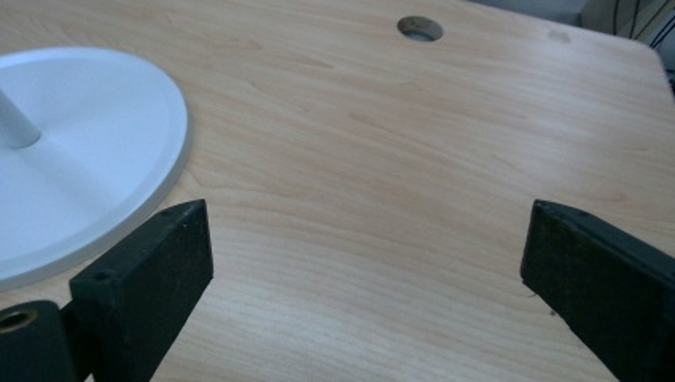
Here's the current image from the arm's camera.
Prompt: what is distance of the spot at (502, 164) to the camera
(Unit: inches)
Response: about 10.5 inches

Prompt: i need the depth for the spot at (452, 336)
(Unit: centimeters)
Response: about 19.1 centimeters

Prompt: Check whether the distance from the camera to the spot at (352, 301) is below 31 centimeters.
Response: yep

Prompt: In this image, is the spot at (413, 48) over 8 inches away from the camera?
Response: yep

